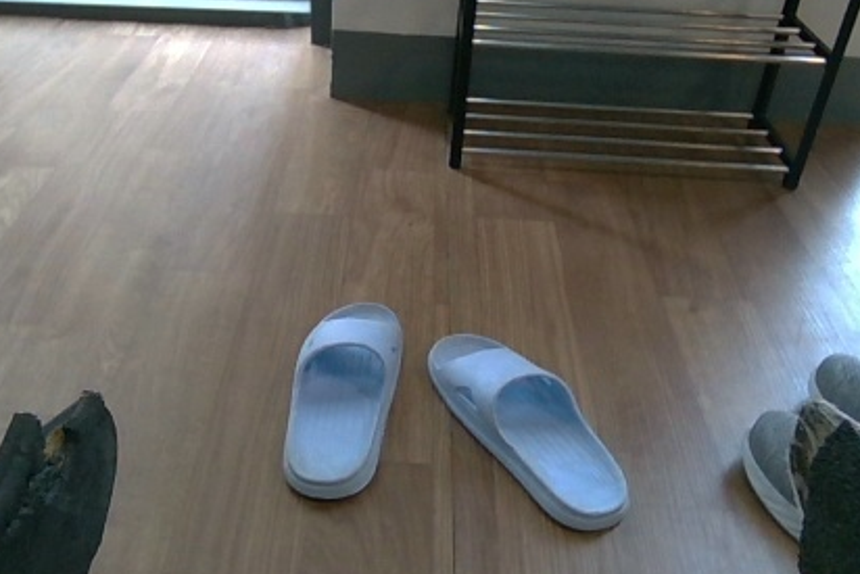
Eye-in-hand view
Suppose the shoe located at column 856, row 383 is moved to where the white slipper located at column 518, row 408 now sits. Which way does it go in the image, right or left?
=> left
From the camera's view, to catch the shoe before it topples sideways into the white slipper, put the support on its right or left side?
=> left
